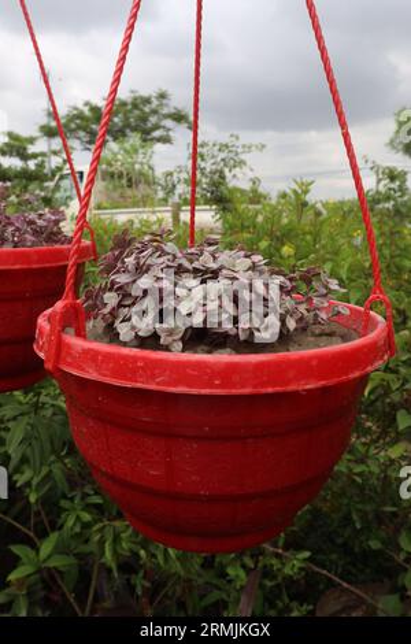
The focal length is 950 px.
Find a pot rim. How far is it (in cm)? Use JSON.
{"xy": [223, 365], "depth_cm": 63.1}
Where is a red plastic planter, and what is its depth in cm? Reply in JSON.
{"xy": [214, 432], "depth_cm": 66.2}
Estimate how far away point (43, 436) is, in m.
0.983
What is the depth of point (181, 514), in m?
0.707
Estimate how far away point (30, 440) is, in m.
0.983
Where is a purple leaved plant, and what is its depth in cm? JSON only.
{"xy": [202, 298], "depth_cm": 70.7}
